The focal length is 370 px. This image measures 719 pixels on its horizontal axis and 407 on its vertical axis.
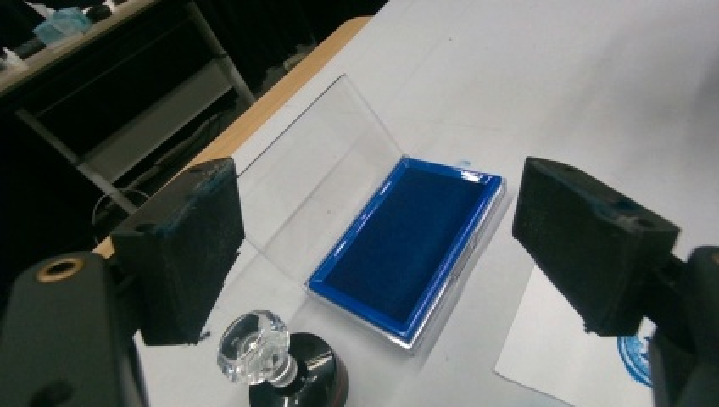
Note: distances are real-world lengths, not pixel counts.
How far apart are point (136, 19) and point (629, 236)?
1.404 metres

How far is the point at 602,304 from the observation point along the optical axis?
74mm

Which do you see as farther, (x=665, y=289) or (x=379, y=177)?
(x=379, y=177)

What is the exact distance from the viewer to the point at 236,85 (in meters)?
1.749

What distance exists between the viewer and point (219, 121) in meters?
1.944

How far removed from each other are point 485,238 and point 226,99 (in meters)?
1.889

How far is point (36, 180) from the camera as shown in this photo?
1309mm

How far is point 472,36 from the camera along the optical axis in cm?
43.7

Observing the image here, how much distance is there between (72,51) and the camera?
1004mm

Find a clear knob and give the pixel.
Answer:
(284, 363)

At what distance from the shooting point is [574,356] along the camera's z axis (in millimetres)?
185

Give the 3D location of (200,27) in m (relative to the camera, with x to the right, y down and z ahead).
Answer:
(-0.707, -0.782, 1.622)

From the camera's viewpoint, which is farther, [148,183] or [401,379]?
[148,183]

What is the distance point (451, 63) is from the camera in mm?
412

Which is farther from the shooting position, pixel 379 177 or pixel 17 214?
pixel 17 214

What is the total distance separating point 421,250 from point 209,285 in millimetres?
176

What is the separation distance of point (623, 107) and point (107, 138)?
170.2 centimetres

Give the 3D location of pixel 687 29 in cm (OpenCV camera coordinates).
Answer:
(28.7, -15.3, 32.2)
